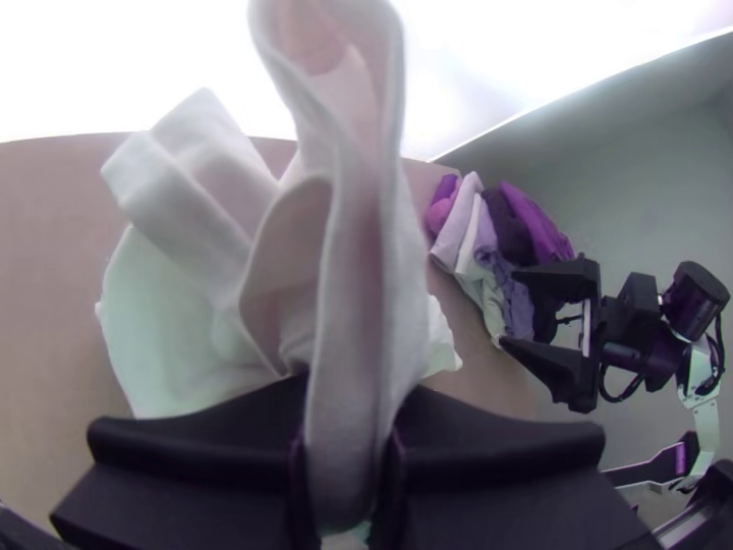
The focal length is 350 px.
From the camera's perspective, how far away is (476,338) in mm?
619

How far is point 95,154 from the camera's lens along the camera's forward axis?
231 mm

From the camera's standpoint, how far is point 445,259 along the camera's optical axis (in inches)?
21.81

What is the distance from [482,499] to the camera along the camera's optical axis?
3.7cm

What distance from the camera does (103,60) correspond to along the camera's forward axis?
0.863 feet

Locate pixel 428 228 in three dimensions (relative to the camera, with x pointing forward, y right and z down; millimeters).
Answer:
(589, 105, -79)

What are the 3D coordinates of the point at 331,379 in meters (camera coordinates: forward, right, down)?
(0.068, -0.007, 0.021)

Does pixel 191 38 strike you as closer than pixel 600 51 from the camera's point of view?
Yes

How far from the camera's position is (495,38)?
543 millimetres

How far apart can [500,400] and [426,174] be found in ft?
1.54

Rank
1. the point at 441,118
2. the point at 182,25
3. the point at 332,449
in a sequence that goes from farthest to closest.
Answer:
1. the point at 441,118
2. the point at 182,25
3. the point at 332,449

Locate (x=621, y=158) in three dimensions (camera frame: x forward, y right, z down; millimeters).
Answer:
(1368, 1307, -593)

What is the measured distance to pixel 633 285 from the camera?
243mm

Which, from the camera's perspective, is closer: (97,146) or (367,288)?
(367,288)

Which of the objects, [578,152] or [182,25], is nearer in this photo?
[182,25]

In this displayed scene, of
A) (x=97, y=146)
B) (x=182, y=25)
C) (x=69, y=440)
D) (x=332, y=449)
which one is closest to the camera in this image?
(x=332, y=449)

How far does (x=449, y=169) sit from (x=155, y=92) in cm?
60.2

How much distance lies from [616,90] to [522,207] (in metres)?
1.30

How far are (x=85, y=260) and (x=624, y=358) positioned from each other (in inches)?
18.72

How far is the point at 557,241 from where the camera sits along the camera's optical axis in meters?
0.59

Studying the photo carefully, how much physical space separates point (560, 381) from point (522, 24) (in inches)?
25.17

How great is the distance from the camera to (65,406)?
170 millimetres

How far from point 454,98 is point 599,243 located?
1239 mm
